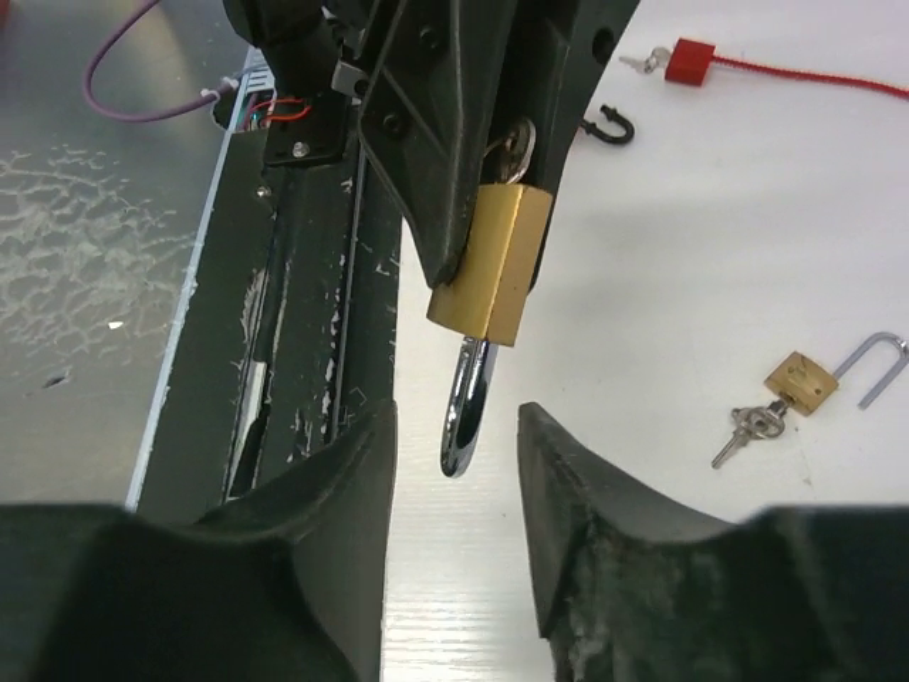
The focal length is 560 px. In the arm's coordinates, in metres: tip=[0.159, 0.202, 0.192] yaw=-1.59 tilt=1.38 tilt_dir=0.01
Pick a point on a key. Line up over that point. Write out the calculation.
Key: pixel (756, 422)
Going straight down, the gripper lands at: (457, 417)
Offset right in the picture ≈ 0.143 m
Offset up in the picture ≈ 0.061 m
Picture right, in the arm's axes = (cos(yaw), sin(yaw)) = (cos(-1.59), sin(-1.59)) = (-0.019, -1.000)
Picture up, in the arm's axes = (-sin(yaw), cos(yaw)) = (1.000, -0.019)
Move = offset right × picture right + offset up × picture up = 0.143 × (-0.019, -1.000) + 0.061 × (1.000, -0.019) = (0.058, -0.144) m
New position = tip + move = (0.159, 0.202) + (0.058, -0.144) = (0.217, 0.058) m
Distance to move = √(0.058² + (-0.144)²) = 0.155 m
Already lined up (within 0.02 m)? 0.155 ≥ 0.02, so no
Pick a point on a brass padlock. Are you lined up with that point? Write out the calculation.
Brass padlock: pixel (480, 304)
Going straight down, the gripper lands at: (457, 417)
Offset right in the picture ≈ 0.009 m
Offset up in the picture ≈ 0.020 m
Picture right, in the arm's axes = (cos(yaw), sin(yaw)) = (cos(-1.59), sin(-1.59)) = (-0.019, -1.000)
Picture up, in the arm's axes = (-sin(yaw), cos(yaw)) = (1.000, -0.019)
Move = offset right × picture right + offset up × picture up = 0.009 × (-0.019, -1.000) + 0.020 × (1.000, -0.019) = (0.020, -0.009) m
New position = tip + move = (0.159, 0.202) + (0.020, -0.009) = (0.179, 0.193) m
Distance to move = √(0.020² + (-0.009)²) = 0.022 m
Lined up (within 0.02 m)? 0.022 ≥ 0.02, so no
